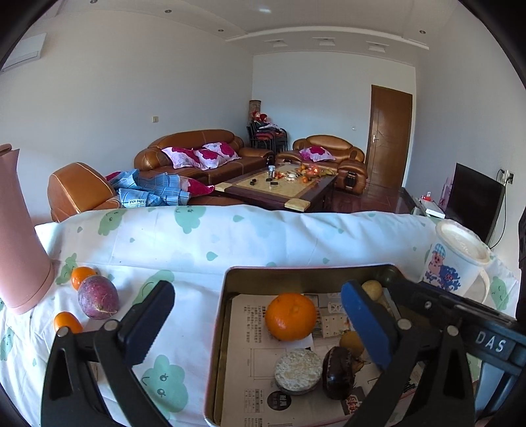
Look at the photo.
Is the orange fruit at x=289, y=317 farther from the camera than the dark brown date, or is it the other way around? the orange fruit
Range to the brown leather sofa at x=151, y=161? about 206.5 centimeters
